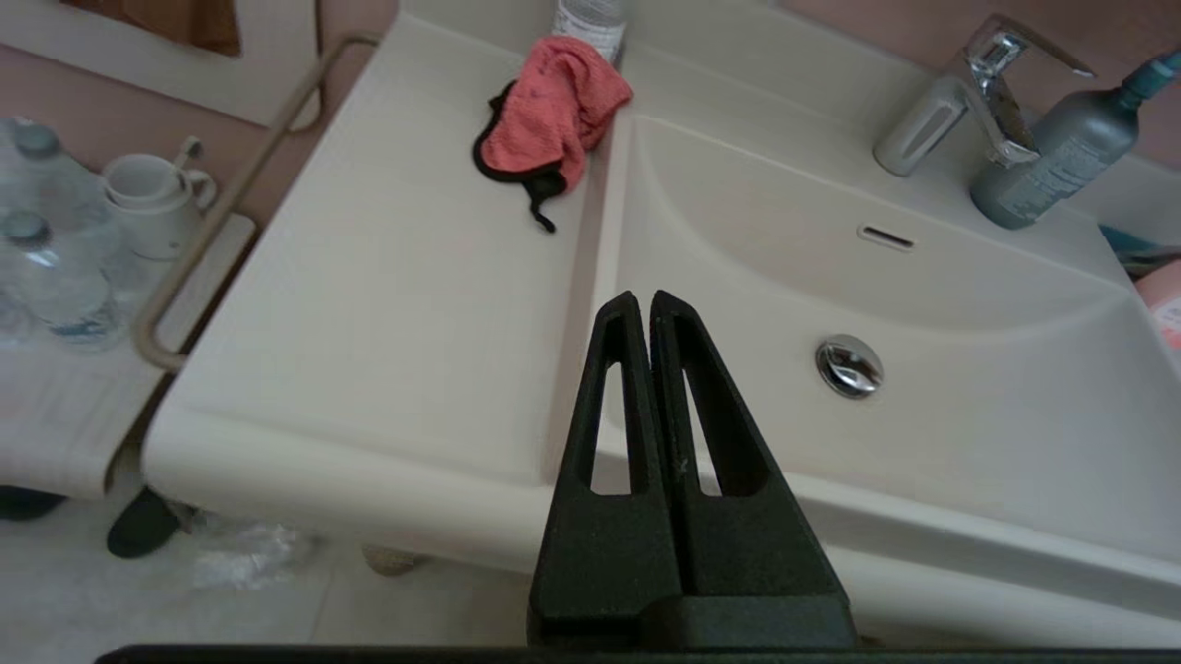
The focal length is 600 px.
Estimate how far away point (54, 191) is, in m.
0.598
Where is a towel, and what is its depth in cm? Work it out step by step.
Pixel: (553, 115)
Endpoints: (513, 183), (591, 45)
Size in pixels = sqrt((591 - 513)^2 + (183 - 45)^2) = 159 px
Physical size: about 13.7 cm
Depth = focal length * physical size / size in pixels = 600 * 13.7 / 159 = 51.7 cm
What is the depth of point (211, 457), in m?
0.321
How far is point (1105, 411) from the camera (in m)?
0.579
